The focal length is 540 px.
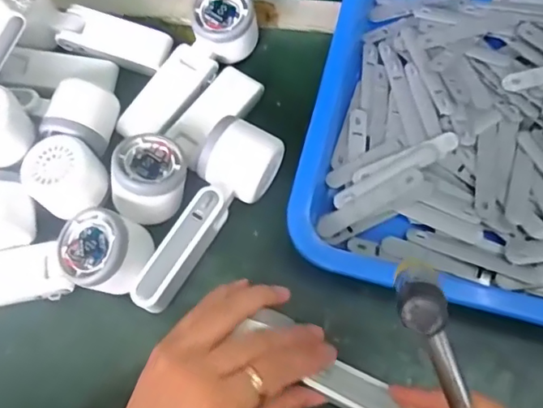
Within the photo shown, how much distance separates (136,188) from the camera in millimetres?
407

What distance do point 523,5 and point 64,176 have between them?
43.6 centimetres

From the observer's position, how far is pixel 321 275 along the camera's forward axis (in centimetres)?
43.3

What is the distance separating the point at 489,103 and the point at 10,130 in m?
0.39

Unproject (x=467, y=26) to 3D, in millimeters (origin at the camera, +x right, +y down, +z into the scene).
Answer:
(177, -162, 499)

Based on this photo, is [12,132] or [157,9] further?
[157,9]

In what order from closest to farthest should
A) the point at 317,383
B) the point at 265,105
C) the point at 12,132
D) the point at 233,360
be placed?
the point at 233,360 → the point at 317,383 → the point at 12,132 → the point at 265,105

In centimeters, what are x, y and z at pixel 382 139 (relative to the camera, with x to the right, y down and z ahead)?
(9.5, -5.6, 47.4)

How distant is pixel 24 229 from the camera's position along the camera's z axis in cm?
42.3

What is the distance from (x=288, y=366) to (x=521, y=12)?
1.268 ft

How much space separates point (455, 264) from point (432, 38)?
208 millimetres

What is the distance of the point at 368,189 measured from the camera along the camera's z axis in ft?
1.47

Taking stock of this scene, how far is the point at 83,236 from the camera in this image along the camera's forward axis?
15.63 inches

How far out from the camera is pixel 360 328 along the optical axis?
421 mm

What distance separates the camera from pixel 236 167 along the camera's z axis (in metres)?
0.43

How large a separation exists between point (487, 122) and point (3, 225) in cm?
40.9

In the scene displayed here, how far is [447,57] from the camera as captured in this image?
0.49 m

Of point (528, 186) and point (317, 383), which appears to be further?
point (528, 186)

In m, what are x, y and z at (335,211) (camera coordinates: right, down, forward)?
(0.051, 0.005, 0.444)

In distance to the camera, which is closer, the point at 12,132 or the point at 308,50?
the point at 12,132

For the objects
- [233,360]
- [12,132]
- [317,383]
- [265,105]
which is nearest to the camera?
[233,360]

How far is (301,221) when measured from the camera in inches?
16.56

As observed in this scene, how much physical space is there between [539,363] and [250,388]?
9.27 inches
